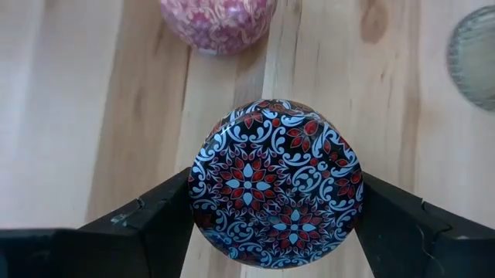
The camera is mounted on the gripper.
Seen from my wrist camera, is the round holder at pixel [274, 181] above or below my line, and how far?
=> Up: 1.5 centimetres
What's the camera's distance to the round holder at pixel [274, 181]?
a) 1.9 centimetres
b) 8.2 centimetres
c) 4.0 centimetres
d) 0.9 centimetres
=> b
